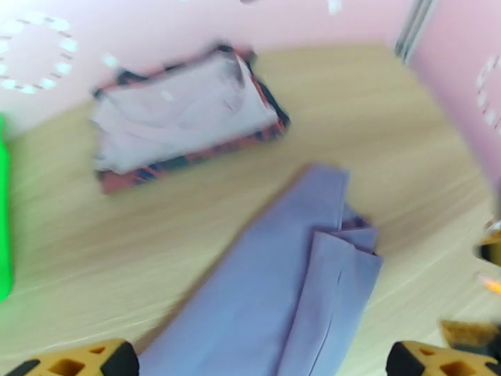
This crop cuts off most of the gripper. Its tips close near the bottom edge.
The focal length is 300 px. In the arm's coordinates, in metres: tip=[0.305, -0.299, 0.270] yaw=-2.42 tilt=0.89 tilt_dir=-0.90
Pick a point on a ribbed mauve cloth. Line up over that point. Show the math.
Ribbed mauve cloth: at (252, 352)
Spot straight below the gripper: (245, 343)
Gap right in the picture ≈ 0.009 m
Gap up in the picture ≈ -0.012 m
Picture right, in the arm's axes = (cos(yaw), sin(yaw)) = (cos(-2.42), sin(-2.42)) = (-0.751, -0.661)
Picture up, in the arm's axes = (-sin(yaw), cos(yaw)) = (0.661, -0.751)
Move = gap right × picture right + gap up × picture up = 0.009 × (-0.751, -0.661) + (-0.012) × (0.661, -0.751) = (-0.015, 0.003) m
Target = tip + move = (0.305, -0.299) + (-0.015, 0.003) = (0.290, -0.296) m
Length of the move = √((-0.015)² + 0.003²) = 0.015 m
Lined up already (within 0.02 m)? 0.015 < 0.02, so yes
